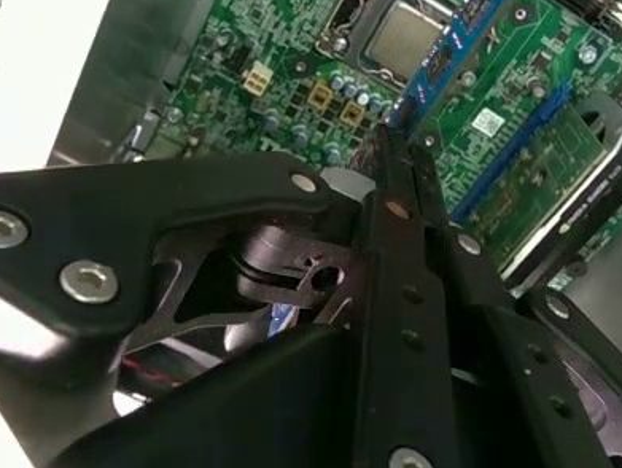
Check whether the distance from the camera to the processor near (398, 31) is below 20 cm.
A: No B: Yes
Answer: A
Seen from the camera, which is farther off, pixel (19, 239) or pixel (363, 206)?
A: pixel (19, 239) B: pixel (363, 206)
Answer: B
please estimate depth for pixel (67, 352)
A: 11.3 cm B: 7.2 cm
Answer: B
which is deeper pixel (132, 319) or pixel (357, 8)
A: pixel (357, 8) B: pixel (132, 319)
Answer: A
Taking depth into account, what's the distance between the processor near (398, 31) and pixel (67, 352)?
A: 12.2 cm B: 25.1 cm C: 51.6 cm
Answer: B
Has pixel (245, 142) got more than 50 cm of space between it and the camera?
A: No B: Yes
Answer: A
